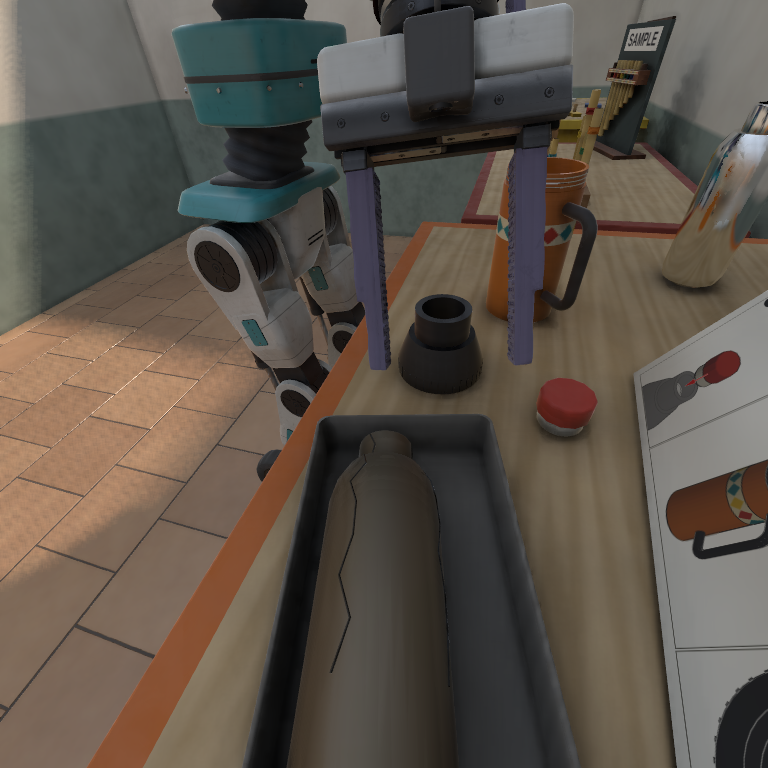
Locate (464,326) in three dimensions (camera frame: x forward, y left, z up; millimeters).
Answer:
(363, -77, 55)

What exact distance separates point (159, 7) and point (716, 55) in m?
3.027

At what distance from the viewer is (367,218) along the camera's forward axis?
225 millimetres

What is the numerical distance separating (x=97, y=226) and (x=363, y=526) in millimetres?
3062

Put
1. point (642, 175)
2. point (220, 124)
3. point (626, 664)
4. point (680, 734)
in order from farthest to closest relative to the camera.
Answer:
point (642, 175), point (220, 124), point (626, 664), point (680, 734)

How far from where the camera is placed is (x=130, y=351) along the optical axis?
1.855m

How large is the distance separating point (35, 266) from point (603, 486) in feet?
9.521

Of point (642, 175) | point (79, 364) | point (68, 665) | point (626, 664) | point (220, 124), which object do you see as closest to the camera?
point (626, 664)

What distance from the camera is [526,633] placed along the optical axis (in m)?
0.212

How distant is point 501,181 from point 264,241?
0.721m

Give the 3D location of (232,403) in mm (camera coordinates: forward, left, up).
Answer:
(1541, 617, -79)

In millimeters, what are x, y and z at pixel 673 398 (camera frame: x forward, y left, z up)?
(323, -247, -12)

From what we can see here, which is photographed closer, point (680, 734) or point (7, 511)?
point (680, 734)

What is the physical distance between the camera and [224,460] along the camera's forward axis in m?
1.323

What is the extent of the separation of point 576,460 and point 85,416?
1817 millimetres

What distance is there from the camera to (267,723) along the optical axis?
180 millimetres

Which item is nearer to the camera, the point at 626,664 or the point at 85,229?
the point at 626,664

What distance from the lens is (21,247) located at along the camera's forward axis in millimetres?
2050

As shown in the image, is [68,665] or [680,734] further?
[68,665]

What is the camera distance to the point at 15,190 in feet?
6.521

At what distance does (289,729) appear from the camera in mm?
197

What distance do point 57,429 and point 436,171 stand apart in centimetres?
249.1

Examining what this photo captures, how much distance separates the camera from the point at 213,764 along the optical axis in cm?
19.1
